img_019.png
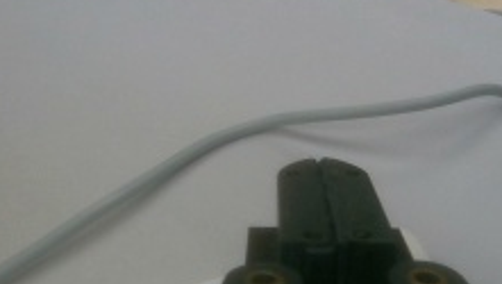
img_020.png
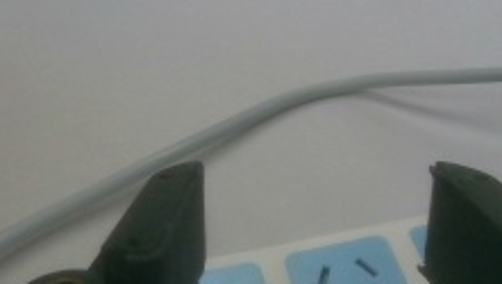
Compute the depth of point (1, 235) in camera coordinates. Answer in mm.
Around 186 mm
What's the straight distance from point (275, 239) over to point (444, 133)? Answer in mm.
Around 101 mm
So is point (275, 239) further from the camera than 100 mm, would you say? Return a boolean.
True
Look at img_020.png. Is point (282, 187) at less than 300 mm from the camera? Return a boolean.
True
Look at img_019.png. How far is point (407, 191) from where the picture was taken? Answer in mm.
Around 254 mm
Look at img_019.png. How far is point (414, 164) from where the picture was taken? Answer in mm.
Around 268 mm
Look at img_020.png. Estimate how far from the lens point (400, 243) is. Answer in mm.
Around 154 mm
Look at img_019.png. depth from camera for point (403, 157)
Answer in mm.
Around 271 mm
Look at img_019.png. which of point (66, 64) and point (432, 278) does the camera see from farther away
Point (66, 64)
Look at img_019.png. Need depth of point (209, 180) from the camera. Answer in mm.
Around 263 mm
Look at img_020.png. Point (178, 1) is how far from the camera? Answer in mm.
Around 325 mm
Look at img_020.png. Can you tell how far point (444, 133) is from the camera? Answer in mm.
Around 233 mm
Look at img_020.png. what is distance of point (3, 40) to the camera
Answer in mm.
Around 298 mm
